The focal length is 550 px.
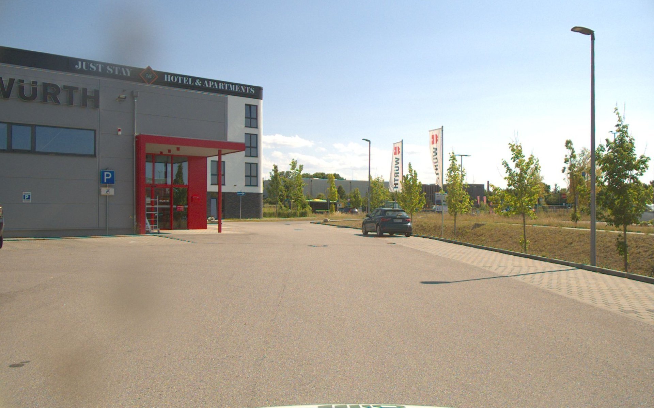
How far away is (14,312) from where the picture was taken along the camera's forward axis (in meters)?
7.73

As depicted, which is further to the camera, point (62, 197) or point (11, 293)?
point (62, 197)

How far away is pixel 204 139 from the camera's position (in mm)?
27054

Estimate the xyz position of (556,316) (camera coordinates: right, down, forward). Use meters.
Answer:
(3.08, 1.52, 7.57)

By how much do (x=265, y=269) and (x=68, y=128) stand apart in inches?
601

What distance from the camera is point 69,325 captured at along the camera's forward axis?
22.5 feet

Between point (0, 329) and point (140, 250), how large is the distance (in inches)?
448

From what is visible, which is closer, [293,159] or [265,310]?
[265,310]

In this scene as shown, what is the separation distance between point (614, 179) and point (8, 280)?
18489 millimetres

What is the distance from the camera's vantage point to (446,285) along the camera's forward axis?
1041 cm

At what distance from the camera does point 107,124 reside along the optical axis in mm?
24681

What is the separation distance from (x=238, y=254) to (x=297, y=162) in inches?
2020

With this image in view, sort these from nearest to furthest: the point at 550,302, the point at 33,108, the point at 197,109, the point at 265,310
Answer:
the point at 265,310 → the point at 550,302 → the point at 33,108 → the point at 197,109

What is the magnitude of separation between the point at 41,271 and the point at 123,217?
1293cm

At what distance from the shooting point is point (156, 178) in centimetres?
3009

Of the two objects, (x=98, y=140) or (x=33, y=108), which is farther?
(x=98, y=140)

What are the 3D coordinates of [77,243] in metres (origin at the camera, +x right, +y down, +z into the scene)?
(-9.51, 1.51, 20.54)

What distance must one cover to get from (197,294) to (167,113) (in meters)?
18.8

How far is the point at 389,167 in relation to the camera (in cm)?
4536

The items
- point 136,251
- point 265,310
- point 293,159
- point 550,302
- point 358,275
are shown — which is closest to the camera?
point 265,310

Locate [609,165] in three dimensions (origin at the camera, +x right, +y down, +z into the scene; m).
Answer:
(9.76, -1.20, 19.32)

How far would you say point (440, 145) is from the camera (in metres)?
37.8

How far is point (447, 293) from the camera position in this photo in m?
9.49
